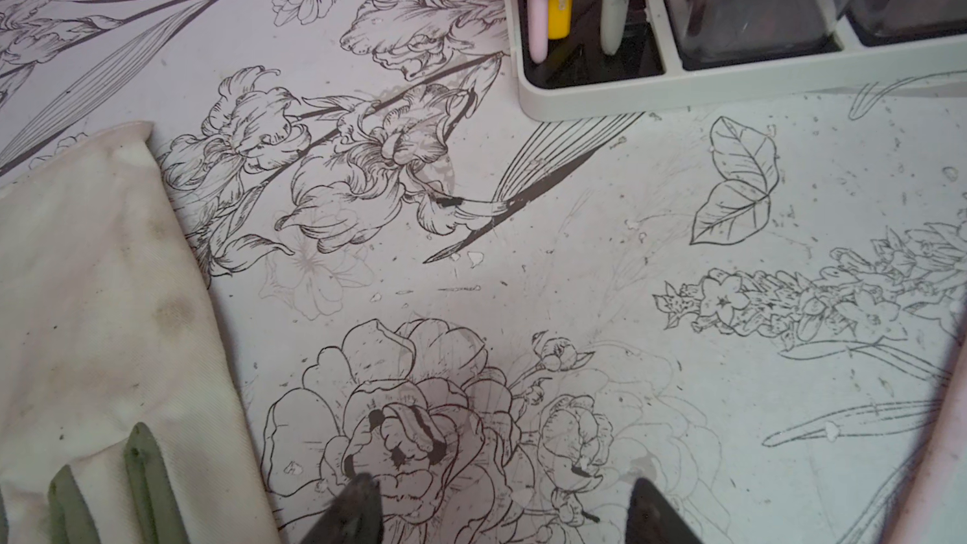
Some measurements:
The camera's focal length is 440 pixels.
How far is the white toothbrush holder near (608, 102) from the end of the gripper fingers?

171 mm

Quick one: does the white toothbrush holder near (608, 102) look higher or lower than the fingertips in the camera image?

higher

